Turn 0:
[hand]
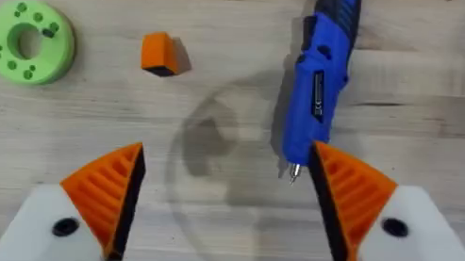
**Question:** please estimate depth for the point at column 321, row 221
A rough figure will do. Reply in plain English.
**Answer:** The range from the camera to the point at column 321, row 221 is 39 centimetres.

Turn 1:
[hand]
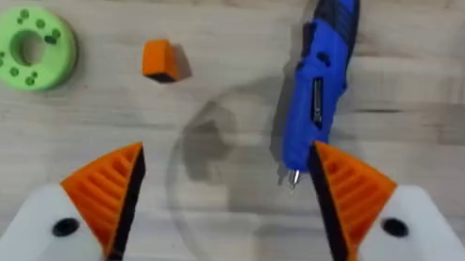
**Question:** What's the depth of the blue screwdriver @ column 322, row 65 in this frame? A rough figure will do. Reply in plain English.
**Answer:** The z-distance from the camera to the blue screwdriver @ column 322, row 65 is 34 centimetres.

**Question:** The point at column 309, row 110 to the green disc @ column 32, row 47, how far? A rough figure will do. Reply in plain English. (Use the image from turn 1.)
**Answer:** The estimated distance from the green disc @ column 32, row 47 to the point at column 309, row 110 is 31 centimetres.

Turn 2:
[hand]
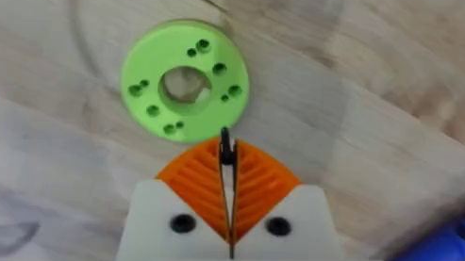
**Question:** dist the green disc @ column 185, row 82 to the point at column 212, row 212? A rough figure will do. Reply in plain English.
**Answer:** The actual distance between the green disc @ column 185, row 82 and the point at column 212, row 212 is close to 12 centimetres.

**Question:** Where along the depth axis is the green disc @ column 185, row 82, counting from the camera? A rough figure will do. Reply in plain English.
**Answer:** The picture puts the green disc @ column 185, row 82 at a depth of 25 centimetres.

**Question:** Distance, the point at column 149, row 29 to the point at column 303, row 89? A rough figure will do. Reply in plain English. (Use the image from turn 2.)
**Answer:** The Euclidean distance from the point at column 149, row 29 to the point at column 303, row 89 measures 12 centimetres.

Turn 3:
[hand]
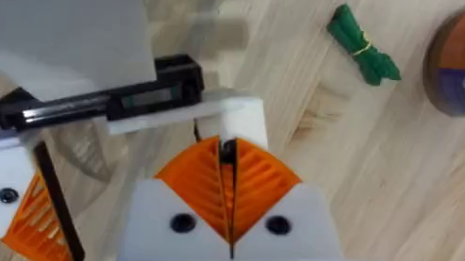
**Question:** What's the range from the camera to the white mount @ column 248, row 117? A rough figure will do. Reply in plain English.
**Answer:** The z-distance from the camera to the white mount @ column 248, row 117 is 20 centimetres.

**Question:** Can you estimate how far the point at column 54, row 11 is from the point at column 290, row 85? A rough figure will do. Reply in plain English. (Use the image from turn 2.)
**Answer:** As the crow flies, the point at column 290, row 85 to the point at column 54, row 11 is 17 centimetres.

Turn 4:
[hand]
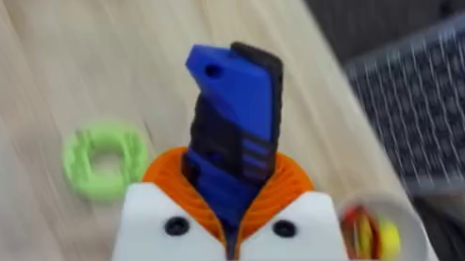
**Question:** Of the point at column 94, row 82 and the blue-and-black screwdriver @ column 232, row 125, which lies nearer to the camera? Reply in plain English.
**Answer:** Checking the point at column 94, row 82 against the blue-and-black screwdriver @ column 232, row 125, the one with less depth is the blue-and-black screwdriver @ column 232, row 125.

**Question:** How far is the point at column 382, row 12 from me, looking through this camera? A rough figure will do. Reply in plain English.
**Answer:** The picture puts the point at column 382, row 12 at a depth of 209 centimetres.

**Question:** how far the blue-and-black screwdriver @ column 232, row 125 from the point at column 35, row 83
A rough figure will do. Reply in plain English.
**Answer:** The vector from the blue-and-black screwdriver @ column 232, row 125 to the point at column 35, row 83 has a length of 32 centimetres.

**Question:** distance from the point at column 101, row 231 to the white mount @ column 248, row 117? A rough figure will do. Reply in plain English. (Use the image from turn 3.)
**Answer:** The distance separating the point at column 101, row 231 and the white mount @ column 248, row 117 is roughly 28 centimetres.

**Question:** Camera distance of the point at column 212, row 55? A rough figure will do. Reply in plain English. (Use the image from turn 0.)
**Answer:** Looking through the camera, the point at column 212, row 55 is about 38 centimetres away.

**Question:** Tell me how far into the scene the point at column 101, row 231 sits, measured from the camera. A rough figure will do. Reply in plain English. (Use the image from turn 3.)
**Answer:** Relative to the camera, the point at column 101, row 231 sits at a depth of 39 centimetres.

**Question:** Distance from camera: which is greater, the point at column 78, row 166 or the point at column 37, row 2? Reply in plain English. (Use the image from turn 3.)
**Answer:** Between the point at column 78, row 166 and the point at column 37, row 2, the greater distance from the camera belongs to the point at column 78, row 166.

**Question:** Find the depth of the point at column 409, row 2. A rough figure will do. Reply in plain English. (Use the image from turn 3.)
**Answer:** The point at column 409, row 2 sits 40 centimetres from the camera.

